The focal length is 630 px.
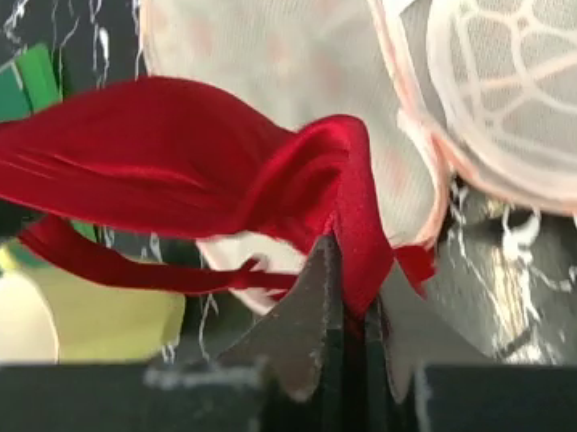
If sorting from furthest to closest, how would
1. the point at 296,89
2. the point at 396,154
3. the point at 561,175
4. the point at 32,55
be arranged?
the point at 32,55 → the point at 296,89 → the point at 396,154 → the point at 561,175

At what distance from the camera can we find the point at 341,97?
1.236ft

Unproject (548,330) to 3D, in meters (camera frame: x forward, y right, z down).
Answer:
(0.317, 0.135, 0.059)

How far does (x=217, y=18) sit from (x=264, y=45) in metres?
0.046

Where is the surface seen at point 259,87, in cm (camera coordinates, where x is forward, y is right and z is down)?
(41.9, -1.9, -8.6)

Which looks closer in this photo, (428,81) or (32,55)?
(428,81)

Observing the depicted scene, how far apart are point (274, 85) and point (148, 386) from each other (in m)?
0.387

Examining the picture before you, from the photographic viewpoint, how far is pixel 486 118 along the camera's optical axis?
307mm

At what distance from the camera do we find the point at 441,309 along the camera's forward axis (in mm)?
354

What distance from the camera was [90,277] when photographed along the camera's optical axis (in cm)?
27.3

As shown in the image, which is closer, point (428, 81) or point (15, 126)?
point (15, 126)

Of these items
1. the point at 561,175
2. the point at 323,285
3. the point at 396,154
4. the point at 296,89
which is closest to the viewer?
the point at 323,285

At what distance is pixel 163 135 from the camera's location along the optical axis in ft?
0.782

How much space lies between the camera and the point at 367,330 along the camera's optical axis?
0.304 ft

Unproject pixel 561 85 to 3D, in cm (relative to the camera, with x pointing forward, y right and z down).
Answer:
(29.2, 13.4, -6.4)

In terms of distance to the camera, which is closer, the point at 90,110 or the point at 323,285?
the point at 323,285

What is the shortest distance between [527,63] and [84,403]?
308mm

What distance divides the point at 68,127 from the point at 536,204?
0.695 ft

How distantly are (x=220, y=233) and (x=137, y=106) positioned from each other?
0.234 feet

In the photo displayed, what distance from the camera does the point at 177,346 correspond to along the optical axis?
49.6 centimetres

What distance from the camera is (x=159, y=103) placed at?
251 mm

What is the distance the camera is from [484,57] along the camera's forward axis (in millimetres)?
309

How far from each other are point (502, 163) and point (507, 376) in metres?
0.286
